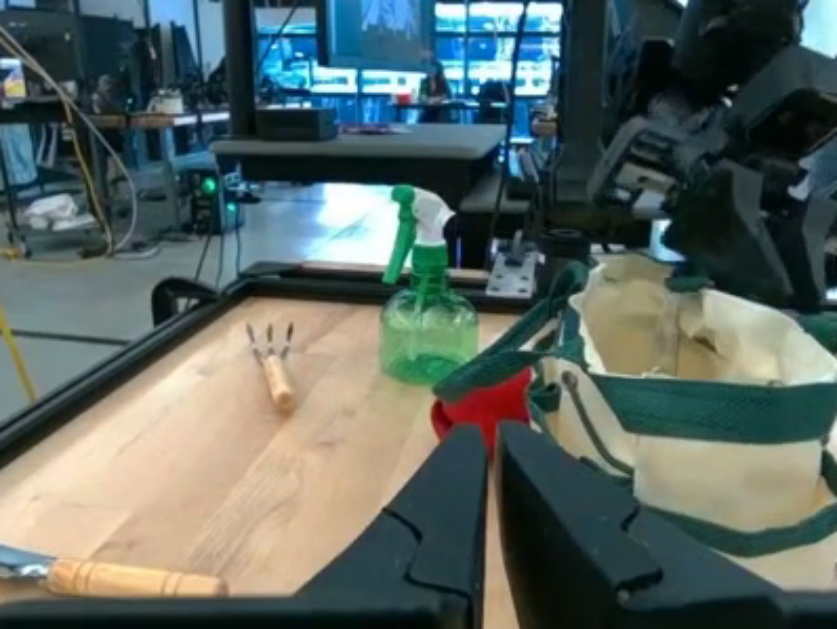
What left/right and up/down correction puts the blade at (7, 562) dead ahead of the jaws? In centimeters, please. 22.2cm to the left and 17.8cm down, then it's aligned.
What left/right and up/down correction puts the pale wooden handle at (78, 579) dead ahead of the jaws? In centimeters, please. 17.8cm to the left and 17.6cm down, then it's aligned.
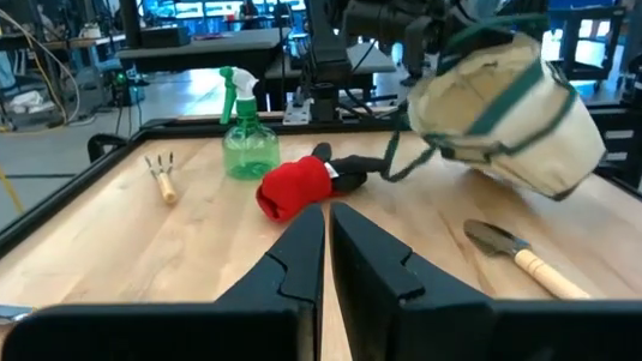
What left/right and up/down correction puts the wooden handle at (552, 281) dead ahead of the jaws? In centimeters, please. 21.0cm to the right and 15.6cm down, then it's aligned.
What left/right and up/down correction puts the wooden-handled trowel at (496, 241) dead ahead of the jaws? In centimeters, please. 19.9cm to the right and 16.2cm down, then it's aligned.
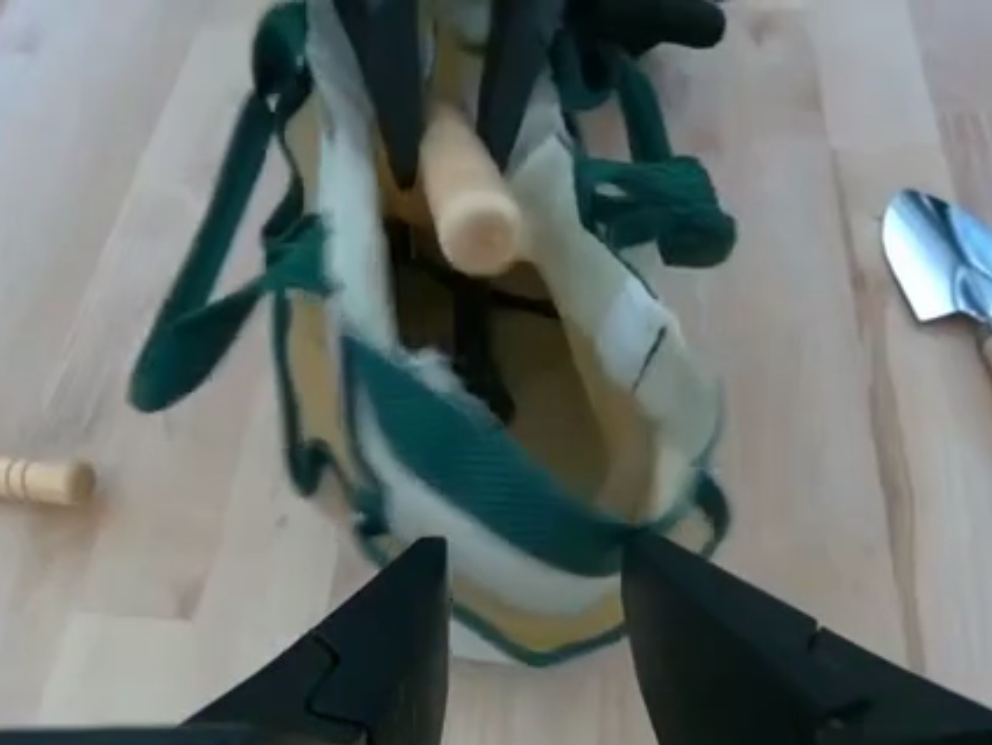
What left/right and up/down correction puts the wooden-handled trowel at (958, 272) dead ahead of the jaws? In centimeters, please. 18.6cm to the right and 1.2cm up, then it's aligned.
